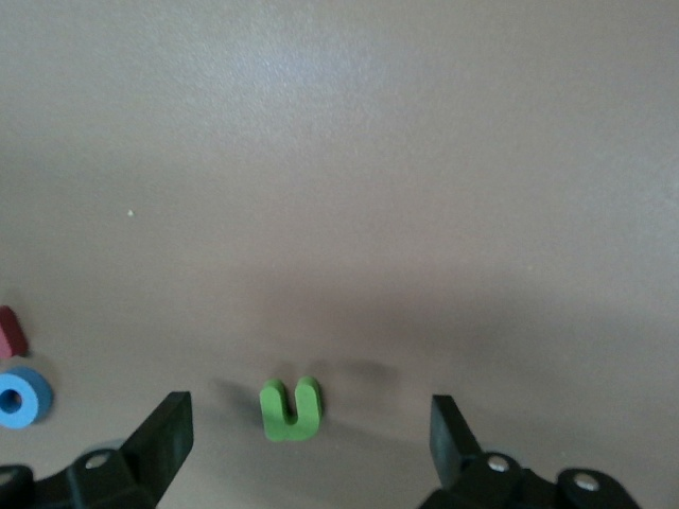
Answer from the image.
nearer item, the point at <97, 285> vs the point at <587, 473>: The point at <587, 473>.
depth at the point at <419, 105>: 15 centimetres.
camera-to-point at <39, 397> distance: 17 centimetres.
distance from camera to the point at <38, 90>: 16 centimetres.
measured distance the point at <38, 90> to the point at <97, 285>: 8 centimetres.
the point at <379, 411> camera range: 17 centimetres.
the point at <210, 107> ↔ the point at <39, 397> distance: 14 centimetres.
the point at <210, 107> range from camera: 16 centimetres.
